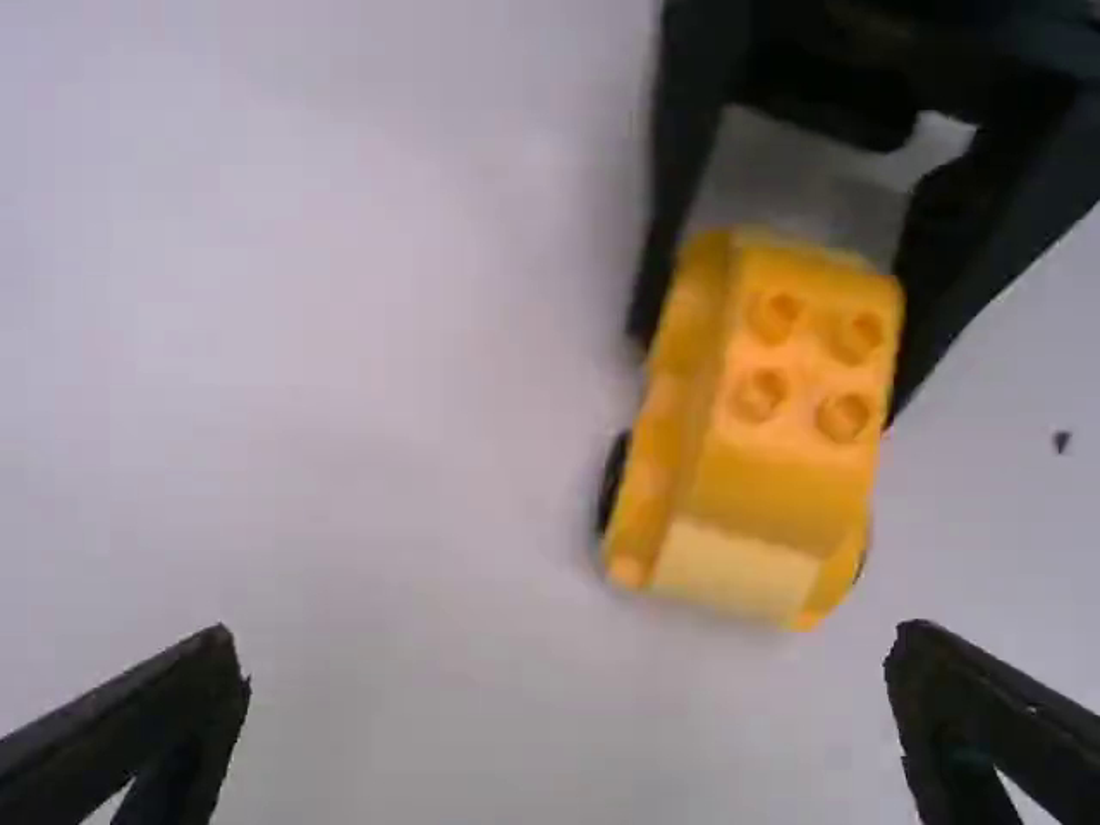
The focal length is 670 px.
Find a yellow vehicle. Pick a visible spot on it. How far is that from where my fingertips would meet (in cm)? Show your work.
Where the fingertips would meet: at (568, 662), depth ≈ 9.5 cm
Yellow vehicle: at (734, 507), depth ≈ 13.8 cm
Ahead = object depth − fingertip depth = 13.8 − 9.5 = 4.3 cm
Right of the fingertips ≈ 3.4 cm
Down from the fingertips ≈ -1.6 cm
Total distance = √(ahead² + right² + down²) = √(4.3² + 3.4² + (-1.6)²) = 5.7 cm
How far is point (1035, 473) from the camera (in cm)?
18.6
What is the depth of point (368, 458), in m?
0.18
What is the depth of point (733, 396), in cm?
13.2
